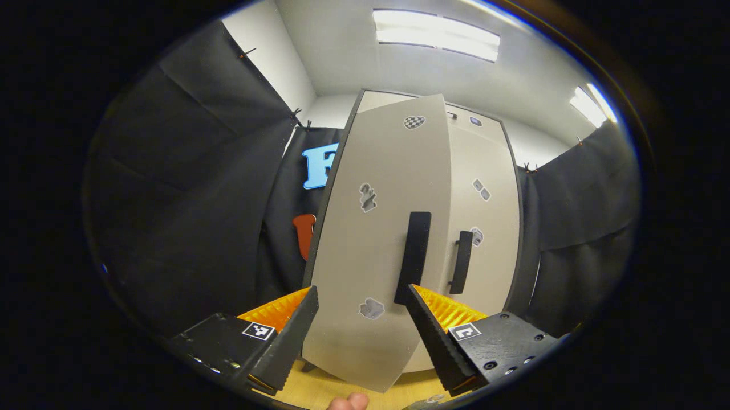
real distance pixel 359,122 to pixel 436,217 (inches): 11.5
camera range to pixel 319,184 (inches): 42.8
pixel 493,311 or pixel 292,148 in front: pixel 493,311
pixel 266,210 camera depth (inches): 39.3
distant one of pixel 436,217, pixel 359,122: pixel 359,122
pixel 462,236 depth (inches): 10.1
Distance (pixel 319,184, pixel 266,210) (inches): 14.9
